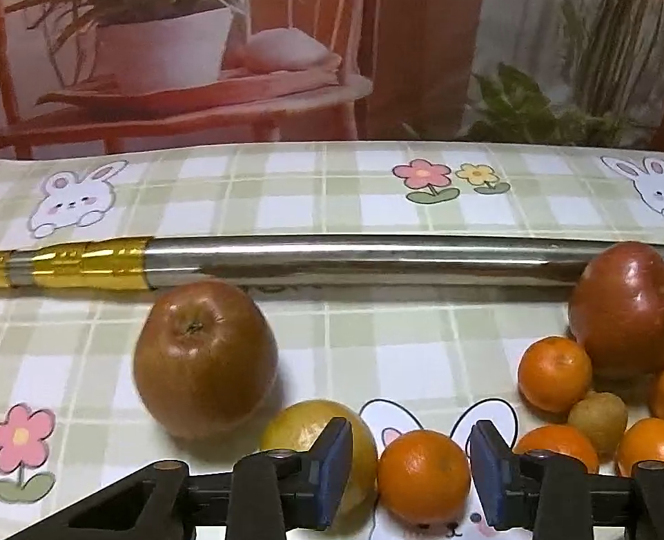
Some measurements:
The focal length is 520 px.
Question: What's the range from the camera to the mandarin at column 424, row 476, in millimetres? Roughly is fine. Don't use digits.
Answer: one hundred seventy-three millimetres

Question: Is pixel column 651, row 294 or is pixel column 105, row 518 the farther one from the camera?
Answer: pixel column 651, row 294

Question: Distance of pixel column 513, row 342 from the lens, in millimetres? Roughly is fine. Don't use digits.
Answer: two hundred forty-seven millimetres

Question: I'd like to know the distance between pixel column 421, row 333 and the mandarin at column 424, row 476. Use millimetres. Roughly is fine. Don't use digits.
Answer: ninety millimetres

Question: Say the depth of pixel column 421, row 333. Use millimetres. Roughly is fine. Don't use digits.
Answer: two hundred fifty-two millimetres

